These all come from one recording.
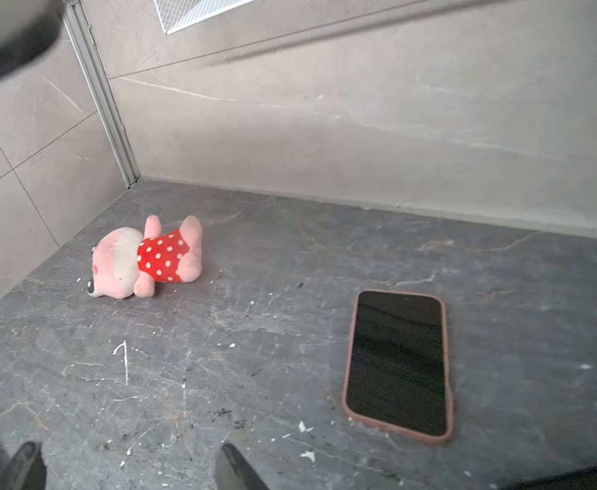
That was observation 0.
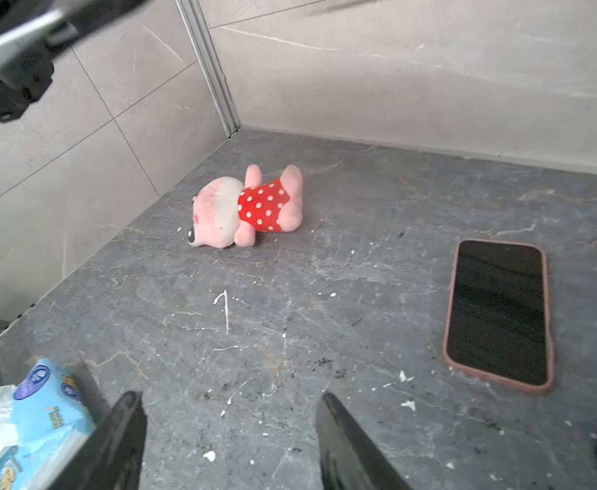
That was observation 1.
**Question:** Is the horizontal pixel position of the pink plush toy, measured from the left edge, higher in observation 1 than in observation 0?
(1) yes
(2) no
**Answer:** 1

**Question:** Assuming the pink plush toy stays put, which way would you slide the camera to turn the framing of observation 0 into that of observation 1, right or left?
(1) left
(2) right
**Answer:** 1

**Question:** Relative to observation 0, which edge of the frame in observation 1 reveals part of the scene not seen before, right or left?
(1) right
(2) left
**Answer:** 2

